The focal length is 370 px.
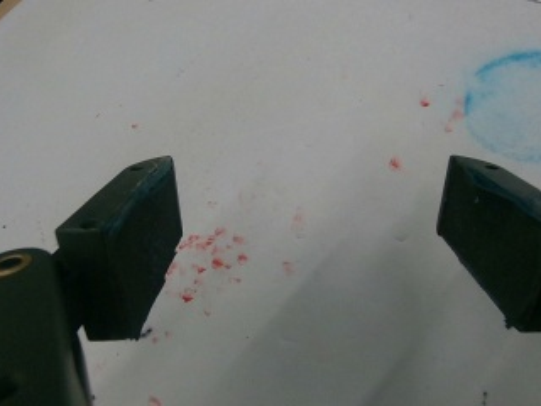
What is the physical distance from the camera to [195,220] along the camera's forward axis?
15.6 centimetres

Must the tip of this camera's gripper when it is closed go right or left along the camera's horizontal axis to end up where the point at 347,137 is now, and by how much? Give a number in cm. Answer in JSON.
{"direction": "right", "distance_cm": 2.0}

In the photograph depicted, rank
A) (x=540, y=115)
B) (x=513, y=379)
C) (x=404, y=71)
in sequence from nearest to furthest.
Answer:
(x=513, y=379)
(x=540, y=115)
(x=404, y=71)

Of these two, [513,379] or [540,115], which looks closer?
[513,379]

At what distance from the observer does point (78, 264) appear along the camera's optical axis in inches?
2.92

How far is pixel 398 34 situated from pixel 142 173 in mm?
130

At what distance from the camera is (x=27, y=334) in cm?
5.7

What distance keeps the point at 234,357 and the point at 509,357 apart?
0.084 metres

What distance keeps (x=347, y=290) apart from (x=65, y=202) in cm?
14.9

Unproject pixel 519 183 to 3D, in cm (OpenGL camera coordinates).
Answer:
(5.8, 0.5, -8.1)

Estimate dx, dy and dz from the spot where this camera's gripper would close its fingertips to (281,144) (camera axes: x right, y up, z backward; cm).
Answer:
(-0.6, 2.0, -5.1)

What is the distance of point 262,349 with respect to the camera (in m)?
0.123

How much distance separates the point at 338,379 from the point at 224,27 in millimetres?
187

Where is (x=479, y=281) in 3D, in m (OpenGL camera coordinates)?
(0.051, -0.019, -0.087)

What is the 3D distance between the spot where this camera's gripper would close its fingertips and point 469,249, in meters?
0.046

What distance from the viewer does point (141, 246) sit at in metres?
0.086

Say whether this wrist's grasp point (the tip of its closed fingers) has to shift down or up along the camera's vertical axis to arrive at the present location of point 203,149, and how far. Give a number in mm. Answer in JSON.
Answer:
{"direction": "up", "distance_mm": 20}

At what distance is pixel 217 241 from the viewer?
14.8 cm

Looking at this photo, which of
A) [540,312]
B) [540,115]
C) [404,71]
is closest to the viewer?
[540,312]

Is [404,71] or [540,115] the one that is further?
[404,71]

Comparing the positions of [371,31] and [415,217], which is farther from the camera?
[371,31]

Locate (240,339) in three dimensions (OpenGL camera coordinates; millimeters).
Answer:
(-10, -47, -128)

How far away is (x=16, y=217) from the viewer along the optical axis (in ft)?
0.652

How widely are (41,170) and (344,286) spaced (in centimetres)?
18.0

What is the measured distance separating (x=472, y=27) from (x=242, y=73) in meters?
0.106

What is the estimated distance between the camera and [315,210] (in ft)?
0.455

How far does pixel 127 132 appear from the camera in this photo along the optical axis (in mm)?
197
